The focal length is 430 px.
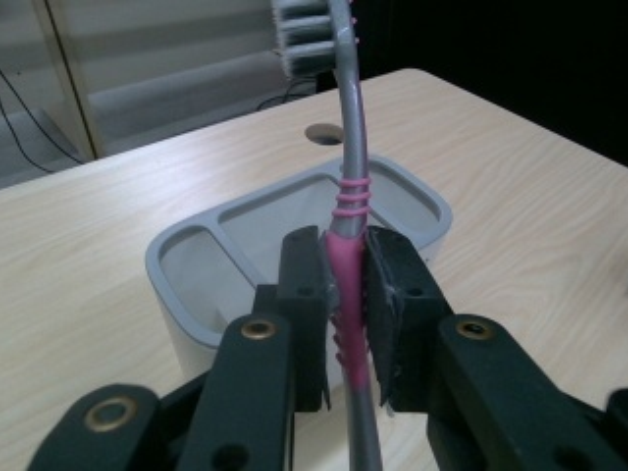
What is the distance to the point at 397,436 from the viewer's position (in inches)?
9.93

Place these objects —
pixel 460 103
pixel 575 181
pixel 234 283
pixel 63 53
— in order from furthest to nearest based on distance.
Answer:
pixel 63 53
pixel 460 103
pixel 575 181
pixel 234 283

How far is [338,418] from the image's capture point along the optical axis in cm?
25.7

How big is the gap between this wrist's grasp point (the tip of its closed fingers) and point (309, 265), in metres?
0.027

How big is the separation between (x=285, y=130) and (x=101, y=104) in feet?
4.847

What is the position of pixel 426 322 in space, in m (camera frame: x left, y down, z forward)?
(-0.020, 0.016, 0.078)

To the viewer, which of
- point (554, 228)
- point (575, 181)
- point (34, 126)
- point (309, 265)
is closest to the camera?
point (309, 265)

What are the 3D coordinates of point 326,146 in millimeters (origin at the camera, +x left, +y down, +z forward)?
(-14, -100, 478)

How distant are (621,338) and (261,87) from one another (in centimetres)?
187.6

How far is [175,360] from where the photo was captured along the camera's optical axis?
27.4 centimetres

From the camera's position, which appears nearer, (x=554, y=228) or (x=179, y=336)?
(x=179, y=336)

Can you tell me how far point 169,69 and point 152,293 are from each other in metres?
1.410

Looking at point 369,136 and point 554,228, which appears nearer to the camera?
point 554,228

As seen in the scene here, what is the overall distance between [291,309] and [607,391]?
301 millimetres

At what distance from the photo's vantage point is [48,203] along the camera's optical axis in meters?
0.369

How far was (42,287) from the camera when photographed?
0.998 ft

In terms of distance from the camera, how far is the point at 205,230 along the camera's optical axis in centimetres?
20.5

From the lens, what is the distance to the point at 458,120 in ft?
1.784

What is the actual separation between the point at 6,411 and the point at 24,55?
1273 millimetres

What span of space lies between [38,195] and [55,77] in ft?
3.654

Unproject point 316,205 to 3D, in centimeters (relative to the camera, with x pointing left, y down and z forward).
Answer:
(-0.2, -1.8, 25.7)

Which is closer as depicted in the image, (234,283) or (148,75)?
(234,283)

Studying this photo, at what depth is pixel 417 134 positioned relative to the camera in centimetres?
51.1

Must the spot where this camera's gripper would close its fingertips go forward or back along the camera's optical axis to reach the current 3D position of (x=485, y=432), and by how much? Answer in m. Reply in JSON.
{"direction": "back", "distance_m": 0.057}

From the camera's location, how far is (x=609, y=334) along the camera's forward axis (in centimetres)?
32.0

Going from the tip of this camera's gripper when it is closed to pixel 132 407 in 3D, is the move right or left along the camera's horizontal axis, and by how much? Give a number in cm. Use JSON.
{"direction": "left", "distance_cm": 3.1}

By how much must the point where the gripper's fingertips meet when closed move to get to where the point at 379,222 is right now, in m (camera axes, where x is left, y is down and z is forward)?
(-0.029, -0.014, 0.116)
